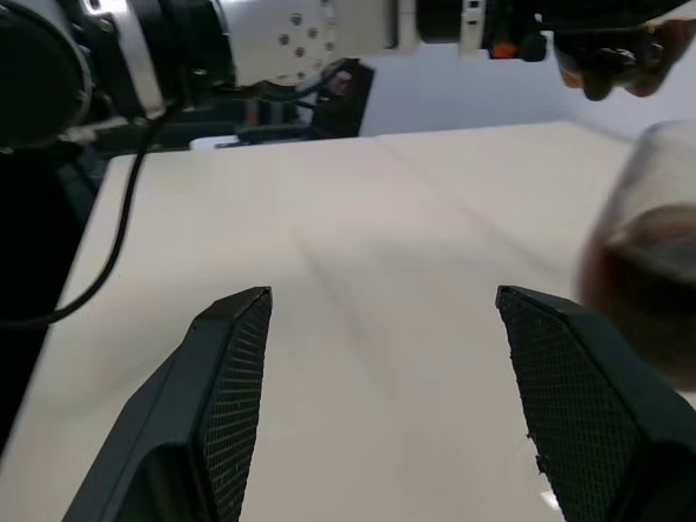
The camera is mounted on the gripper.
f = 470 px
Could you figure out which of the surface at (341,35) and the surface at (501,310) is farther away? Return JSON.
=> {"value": "surface at (341,35)"}
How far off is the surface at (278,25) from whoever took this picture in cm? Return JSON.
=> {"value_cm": 23.4}
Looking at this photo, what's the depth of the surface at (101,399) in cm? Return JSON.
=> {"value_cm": 26.9}
